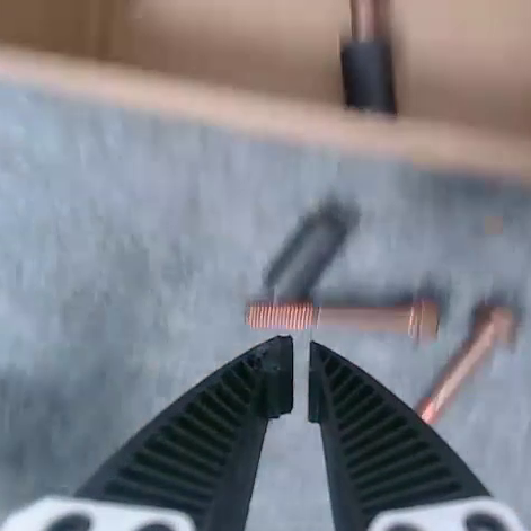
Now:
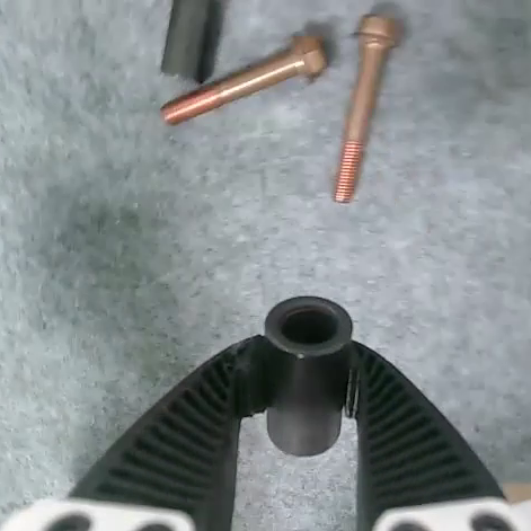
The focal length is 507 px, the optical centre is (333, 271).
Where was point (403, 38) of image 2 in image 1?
[516, 327]
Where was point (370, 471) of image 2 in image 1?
on the gripper
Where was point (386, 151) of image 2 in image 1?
[460, 420]
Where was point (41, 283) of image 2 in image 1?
[36, 422]
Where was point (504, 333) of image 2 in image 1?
out of view
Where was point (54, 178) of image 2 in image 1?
[97, 327]
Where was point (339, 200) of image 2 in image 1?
hidden
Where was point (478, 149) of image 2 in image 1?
out of view
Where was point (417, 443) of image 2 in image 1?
on the gripper
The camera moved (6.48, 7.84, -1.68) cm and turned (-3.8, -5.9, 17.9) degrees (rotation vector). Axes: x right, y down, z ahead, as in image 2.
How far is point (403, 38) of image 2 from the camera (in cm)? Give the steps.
In image 1: (516, 327)
Lens distortion: small
With the camera's turn undone = (516, 327) rotated by (3.8, 5.9, -17.9) degrees = (580, 226)
Shift in y = 226 - 38 = 188 px
Pixels from centre = 226 - 271 = -45 px
Depth = (focal length * move down - pixels from centre * move ahead) / shift = (507 * 7.84 - (-45) * (-1.68)) / 188 = (3974.88 - 75.6) / 188 = 3899.28 / 188 = 20.7 cm
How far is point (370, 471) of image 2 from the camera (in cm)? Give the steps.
In image 1: it moves with the camera, so can't triangulate
Estimated depth: about 8.9 cm
